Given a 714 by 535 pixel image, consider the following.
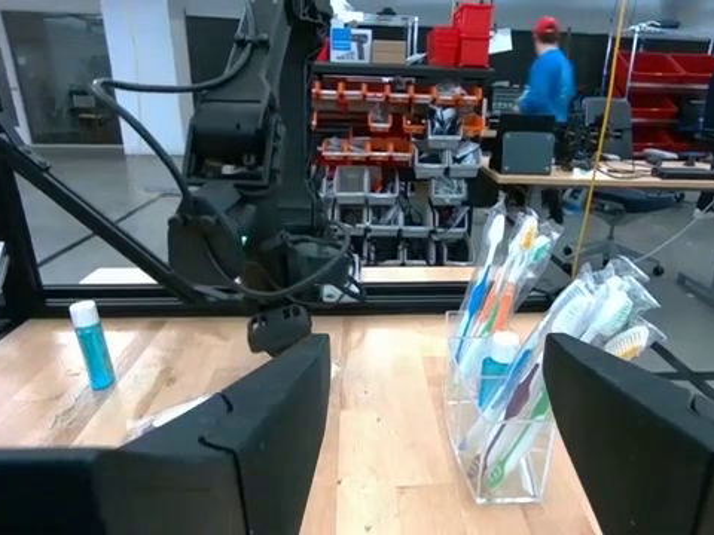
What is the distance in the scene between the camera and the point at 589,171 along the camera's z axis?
2185 millimetres

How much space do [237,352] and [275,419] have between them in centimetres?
53.0

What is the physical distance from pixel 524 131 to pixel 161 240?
244.9 cm

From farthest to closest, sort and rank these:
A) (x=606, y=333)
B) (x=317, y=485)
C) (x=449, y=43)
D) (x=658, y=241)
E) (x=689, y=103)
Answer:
(x=689, y=103) → (x=658, y=241) → (x=449, y=43) → (x=317, y=485) → (x=606, y=333)

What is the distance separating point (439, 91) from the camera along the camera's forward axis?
82.48 inches

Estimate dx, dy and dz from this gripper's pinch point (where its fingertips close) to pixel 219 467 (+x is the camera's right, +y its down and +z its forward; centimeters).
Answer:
(-3.4, 0.4, -5.3)

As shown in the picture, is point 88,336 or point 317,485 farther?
point 88,336

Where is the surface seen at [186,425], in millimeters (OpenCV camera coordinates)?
(-23, 21, 66)

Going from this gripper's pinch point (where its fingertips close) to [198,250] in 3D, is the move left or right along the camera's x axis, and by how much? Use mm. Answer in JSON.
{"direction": "left", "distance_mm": 142}

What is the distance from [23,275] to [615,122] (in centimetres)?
296.3

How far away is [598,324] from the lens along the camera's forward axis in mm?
292

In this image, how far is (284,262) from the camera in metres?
0.47

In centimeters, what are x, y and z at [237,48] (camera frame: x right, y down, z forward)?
(-11.5, -21.2, 47.2)

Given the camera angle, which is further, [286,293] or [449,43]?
[449,43]

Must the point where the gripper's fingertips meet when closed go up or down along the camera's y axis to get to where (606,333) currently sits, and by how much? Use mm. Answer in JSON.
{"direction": "down", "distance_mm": 23}

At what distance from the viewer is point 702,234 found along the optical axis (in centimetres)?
350.3

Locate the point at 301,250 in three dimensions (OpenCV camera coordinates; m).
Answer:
(-0.055, -0.017, 0.489)

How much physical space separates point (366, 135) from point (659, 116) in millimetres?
3374

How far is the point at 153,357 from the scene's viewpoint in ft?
1.87

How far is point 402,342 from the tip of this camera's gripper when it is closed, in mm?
494

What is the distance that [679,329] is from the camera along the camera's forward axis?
2.33 meters

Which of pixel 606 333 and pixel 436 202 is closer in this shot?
pixel 606 333

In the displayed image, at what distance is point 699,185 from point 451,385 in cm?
226.2

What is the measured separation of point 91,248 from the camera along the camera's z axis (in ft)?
10.81

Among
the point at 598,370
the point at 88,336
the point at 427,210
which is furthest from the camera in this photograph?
the point at 427,210

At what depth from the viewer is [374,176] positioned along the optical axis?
223.5cm

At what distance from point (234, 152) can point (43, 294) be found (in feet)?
1.40
